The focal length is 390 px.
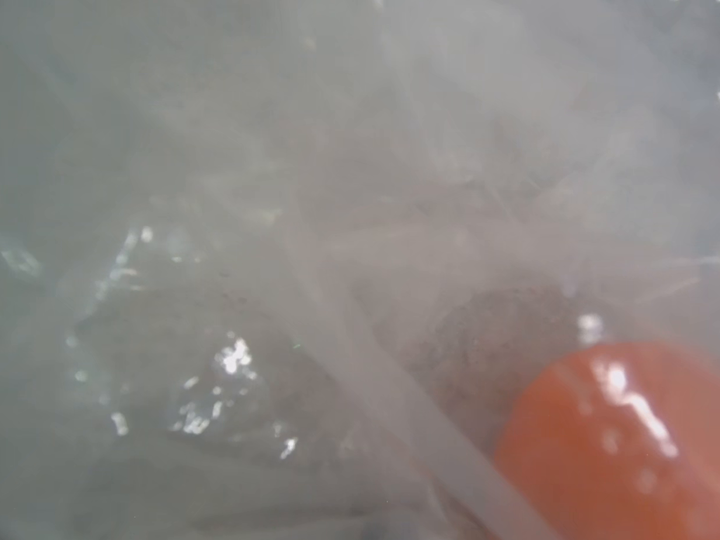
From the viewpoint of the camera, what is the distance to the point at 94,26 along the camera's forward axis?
0.333ft

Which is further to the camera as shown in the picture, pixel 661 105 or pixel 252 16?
pixel 661 105

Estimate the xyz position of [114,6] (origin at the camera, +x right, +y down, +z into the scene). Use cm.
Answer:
(-5.7, -5.7, 10.3)

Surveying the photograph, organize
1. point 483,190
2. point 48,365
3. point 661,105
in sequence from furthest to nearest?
point 661,105, point 483,190, point 48,365

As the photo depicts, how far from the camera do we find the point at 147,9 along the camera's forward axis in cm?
10.4

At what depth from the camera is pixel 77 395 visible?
0.086 meters

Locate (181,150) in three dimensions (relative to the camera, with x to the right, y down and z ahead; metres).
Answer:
(-0.041, -0.025, 0.098)

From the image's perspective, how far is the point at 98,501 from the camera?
8.4 cm

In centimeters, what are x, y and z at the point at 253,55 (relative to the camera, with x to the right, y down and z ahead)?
(-2.6, -5.0, 10.6)

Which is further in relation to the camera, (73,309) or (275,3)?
(275,3)

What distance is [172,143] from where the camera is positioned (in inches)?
3.86

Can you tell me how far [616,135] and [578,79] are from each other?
2.1 centimetres

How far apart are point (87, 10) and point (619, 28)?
0.160m

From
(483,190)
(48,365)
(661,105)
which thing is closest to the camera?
(48,365)

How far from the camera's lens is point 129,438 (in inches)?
3.43

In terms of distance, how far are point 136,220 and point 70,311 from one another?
0.87 inches

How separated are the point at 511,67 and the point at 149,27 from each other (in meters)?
0.097

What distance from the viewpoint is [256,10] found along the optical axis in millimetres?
109

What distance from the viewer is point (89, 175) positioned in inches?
3.72

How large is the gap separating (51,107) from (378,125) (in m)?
0.073

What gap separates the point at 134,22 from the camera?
10.3 centimetres

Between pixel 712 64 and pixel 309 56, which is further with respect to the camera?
pixel 712 64
